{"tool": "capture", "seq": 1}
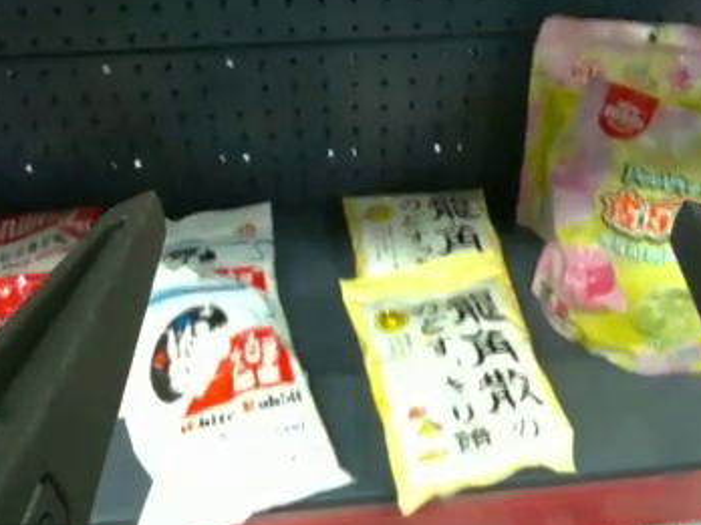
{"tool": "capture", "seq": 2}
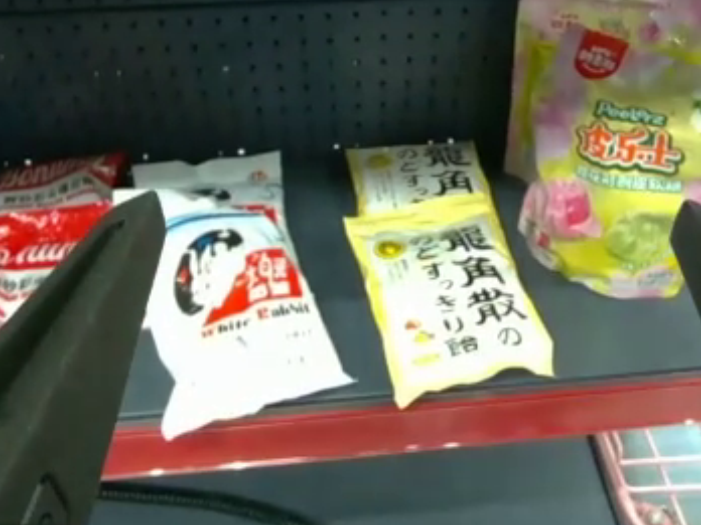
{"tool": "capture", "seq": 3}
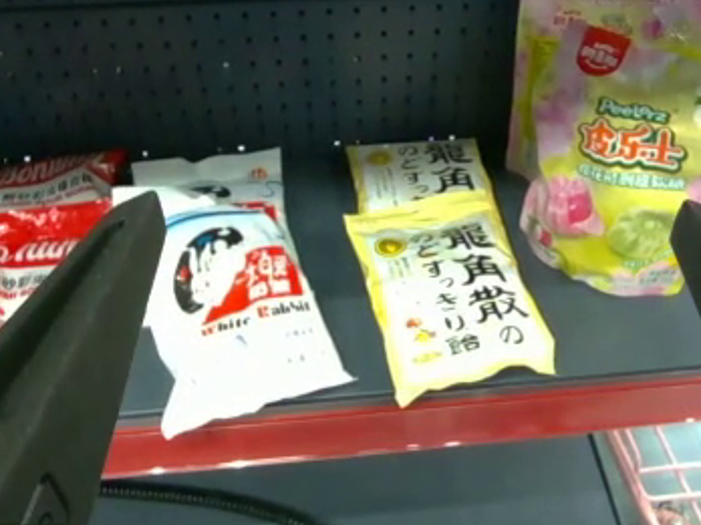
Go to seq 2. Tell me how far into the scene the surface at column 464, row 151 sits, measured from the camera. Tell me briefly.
62.5 cm.
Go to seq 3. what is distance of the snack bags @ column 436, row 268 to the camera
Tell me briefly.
Looks like 52.2 cm.
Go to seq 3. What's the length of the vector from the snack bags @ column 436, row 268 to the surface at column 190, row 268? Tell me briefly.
My estimate is 18.6 cm.
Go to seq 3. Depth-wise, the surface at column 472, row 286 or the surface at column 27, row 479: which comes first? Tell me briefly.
the surface at column 27, row 479
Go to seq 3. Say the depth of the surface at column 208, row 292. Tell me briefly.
Roughly 48.7 cm from the viewpoint.
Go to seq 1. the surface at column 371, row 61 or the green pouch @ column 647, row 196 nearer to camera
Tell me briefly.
The green pouch @ column 647, row 196 sits closer.
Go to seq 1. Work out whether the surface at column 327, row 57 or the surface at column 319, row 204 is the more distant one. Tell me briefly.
The surface at column 319, row 204 is the more distant one.
